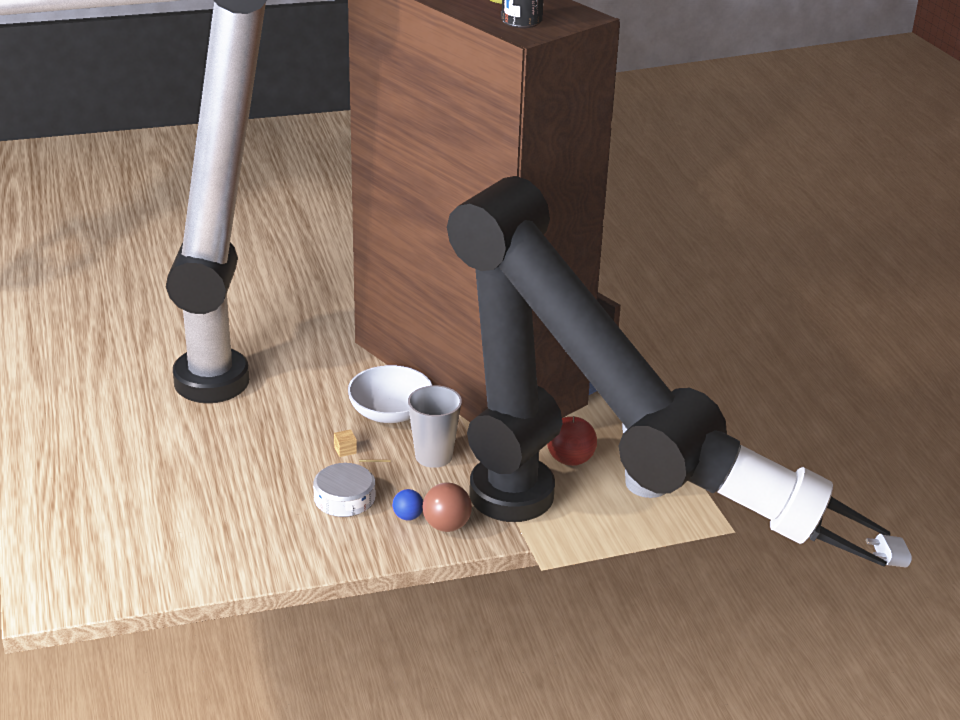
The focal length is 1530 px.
What depth would a depth sensor at the camera report for the can @ (344,489)? Answer in a sentence. The camera is separated from the can @ (344,489) by 2.09 m.
Checking: how far is pixel (581,391) from my camera right now? Answer in a sentence. From where the picture was taken, pixel (581,391) is about 2.31 m away.
What's the distance to pixel (411,37) from the camera position? Answer in a sentence. Along the camera's viewing axis, pixel (411,37) is 2.06 m out.
Can you tell how much farther the camera is from the bowl @ (385,392) than from pixel (506,447)? Answer in a sentence. Measured from the camera, the bowl @ (385,392) sits behind pixel (506,447) by 0.31 m.
I want the one farther from the camera, the cube @ (345,443) or the plug @ (891,550). Answer in a sentence. Of the cube @ (345,443) and the plug @ (891,550), the one sitting further away is the cube.
Determine whether pixel (354,244) is positioned at a distance of less than 2 m from the camera. no
What depth does the camera see pixel (213,370) at? Answer in a sentence. The image puts pixel (213,370) at a depth of 2.31 m.
